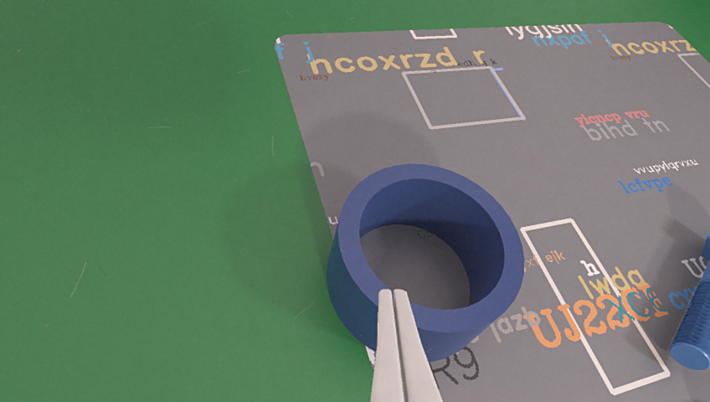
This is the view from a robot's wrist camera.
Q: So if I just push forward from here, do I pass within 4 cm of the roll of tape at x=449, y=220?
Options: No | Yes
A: No
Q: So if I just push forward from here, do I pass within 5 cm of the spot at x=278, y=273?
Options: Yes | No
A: No
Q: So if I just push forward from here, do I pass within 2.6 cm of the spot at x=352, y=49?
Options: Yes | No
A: Yes
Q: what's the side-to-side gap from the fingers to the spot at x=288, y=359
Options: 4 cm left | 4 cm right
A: 4 cm left
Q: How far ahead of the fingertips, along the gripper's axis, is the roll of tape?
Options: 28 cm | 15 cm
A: 15 cm
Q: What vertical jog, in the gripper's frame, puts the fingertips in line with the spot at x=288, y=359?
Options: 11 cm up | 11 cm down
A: 11 cm down
